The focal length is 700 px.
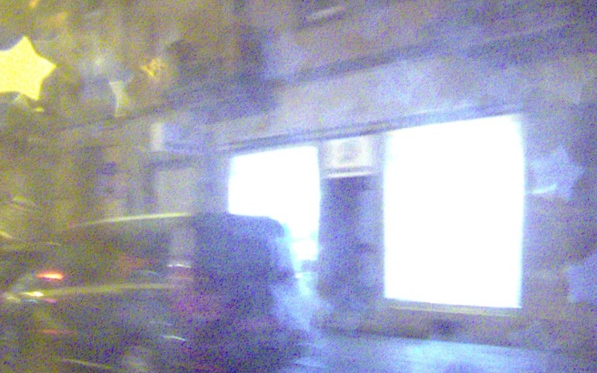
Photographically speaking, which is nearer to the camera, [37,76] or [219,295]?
[219,295]

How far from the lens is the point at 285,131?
11.9 metres

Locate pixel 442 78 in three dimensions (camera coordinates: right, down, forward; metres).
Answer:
(2.08, -1.50, 10.06)

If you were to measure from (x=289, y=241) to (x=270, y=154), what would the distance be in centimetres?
572

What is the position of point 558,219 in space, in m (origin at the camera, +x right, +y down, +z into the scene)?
(3.27, 0.40, 8.65)

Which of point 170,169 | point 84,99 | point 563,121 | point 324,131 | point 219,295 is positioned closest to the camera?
point 219,295

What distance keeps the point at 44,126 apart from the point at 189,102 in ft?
19.9

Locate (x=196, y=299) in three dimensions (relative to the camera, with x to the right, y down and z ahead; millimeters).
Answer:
(-924, 1000, 6446)

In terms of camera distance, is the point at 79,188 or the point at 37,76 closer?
the point at 79,188

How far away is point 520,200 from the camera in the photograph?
390 inches

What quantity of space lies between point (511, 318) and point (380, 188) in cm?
346

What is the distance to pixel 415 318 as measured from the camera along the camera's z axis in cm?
1010

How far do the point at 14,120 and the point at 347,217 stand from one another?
1216 centimetres

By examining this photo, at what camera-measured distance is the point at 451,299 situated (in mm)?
10273

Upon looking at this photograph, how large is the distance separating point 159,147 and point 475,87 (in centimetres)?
598

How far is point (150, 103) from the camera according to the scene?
15.3 metres

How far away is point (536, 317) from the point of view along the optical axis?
8765mm

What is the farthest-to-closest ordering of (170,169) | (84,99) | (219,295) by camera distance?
(84,99)
(170,169)
(219,295)

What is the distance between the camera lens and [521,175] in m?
9.91

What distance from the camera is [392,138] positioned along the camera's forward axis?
35.0 feet

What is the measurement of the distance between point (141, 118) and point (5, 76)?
24.6 ft

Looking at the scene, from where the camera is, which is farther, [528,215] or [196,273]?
[528,215]

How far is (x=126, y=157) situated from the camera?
15.7 meters
